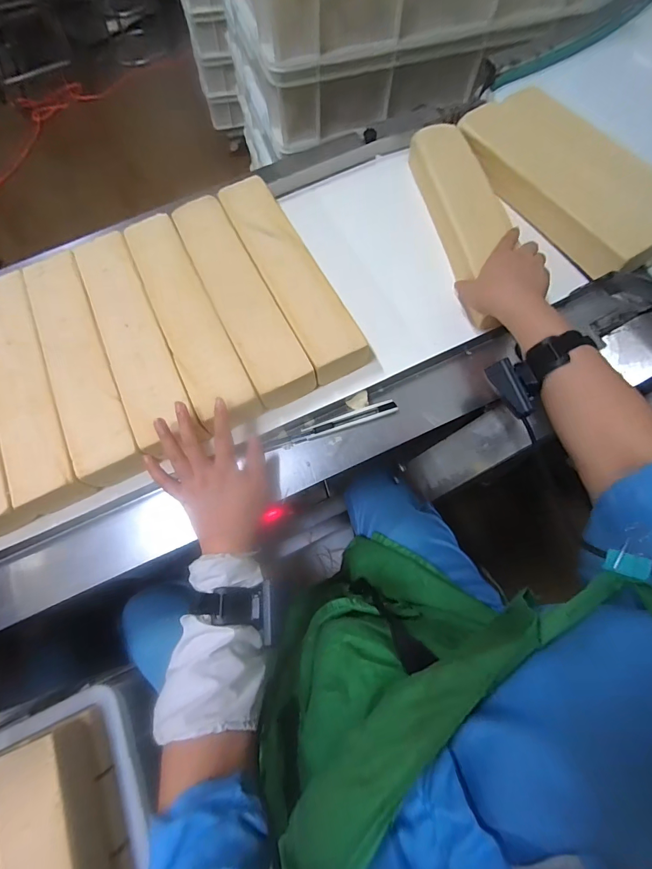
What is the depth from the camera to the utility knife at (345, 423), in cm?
50.1
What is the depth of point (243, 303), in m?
0.529
